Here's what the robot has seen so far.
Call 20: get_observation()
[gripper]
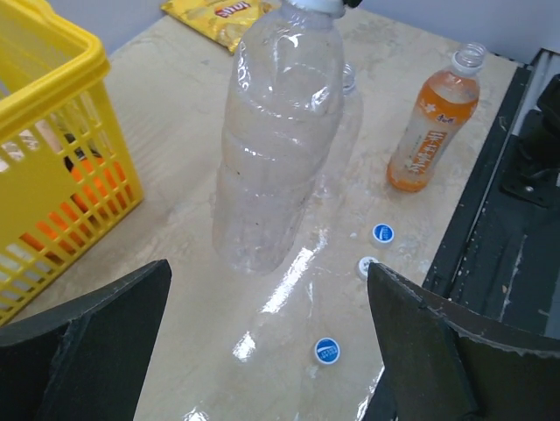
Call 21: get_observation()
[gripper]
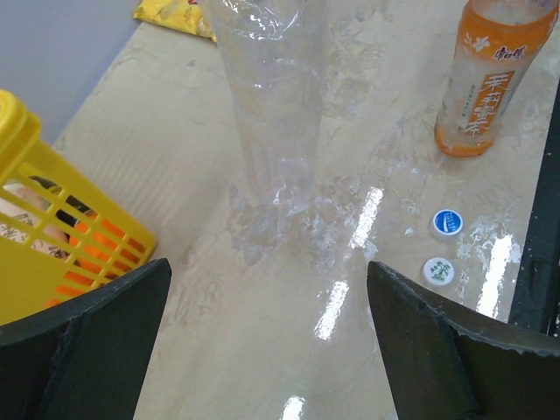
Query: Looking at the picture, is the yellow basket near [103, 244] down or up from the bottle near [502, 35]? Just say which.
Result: down
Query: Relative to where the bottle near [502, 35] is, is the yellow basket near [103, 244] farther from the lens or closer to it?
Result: farther
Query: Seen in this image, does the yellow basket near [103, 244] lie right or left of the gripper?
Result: left
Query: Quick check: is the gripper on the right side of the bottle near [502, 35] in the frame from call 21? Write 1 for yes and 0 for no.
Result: 0
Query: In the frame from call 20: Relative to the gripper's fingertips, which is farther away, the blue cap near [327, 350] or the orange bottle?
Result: orange bottle
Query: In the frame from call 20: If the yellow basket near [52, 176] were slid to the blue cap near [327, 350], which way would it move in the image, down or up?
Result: down
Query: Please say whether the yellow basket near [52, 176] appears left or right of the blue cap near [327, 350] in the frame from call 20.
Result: left
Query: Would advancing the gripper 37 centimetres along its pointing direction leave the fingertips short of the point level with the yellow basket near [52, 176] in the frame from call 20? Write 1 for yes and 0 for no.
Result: 0
